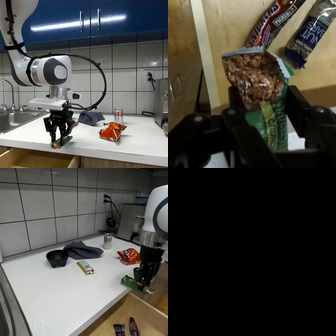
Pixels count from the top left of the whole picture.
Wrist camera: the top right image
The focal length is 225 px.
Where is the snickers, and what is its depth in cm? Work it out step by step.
Pixel: (277, 15)
Edges: (267, 8), (286, 23)
Span in the image = √((286 − 267)² + (23 − 8)²) = 24 px
Actual span ≈ 3.6 cm
Depth = focal length × actual span ÷ span in the image = 225 × 3.6 ÷ 24 = 33.8 cm
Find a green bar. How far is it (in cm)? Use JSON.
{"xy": [260, 88], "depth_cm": 16.0}
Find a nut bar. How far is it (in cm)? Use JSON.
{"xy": [323, 17], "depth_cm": 33.3}
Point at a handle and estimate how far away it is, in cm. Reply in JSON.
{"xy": [171, 87], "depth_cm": 47.8}
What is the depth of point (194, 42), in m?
1.03
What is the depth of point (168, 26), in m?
1.00
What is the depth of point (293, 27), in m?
0.35
